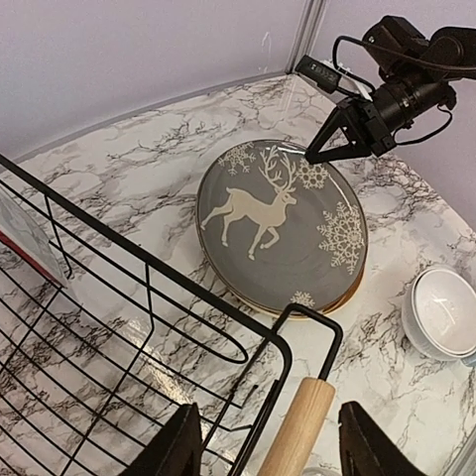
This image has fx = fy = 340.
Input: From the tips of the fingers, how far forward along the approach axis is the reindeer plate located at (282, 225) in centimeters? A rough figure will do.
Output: 32
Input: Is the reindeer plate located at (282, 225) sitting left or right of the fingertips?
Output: right
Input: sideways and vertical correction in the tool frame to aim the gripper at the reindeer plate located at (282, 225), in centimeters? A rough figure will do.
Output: right: 2; down: 6
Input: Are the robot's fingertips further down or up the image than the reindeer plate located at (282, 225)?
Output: down
